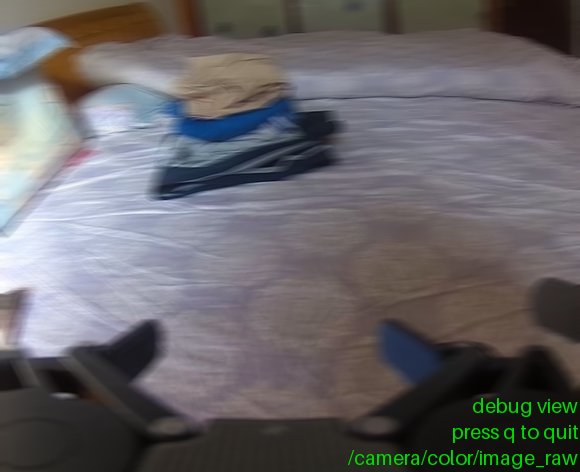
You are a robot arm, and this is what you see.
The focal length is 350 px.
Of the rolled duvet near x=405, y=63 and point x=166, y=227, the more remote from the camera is the rolled duvet near x=405, y=63.
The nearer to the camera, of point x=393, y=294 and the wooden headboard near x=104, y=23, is point x=393, y=294.
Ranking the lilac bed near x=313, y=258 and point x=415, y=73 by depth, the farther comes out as point x=415, y=73.
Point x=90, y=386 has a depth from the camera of 66 mm.
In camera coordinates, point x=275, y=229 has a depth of 459 mm.
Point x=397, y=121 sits 733 mm from the camera.
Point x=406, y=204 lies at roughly 471 mm from the camera.
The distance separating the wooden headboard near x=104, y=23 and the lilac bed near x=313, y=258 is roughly 1571 mm.
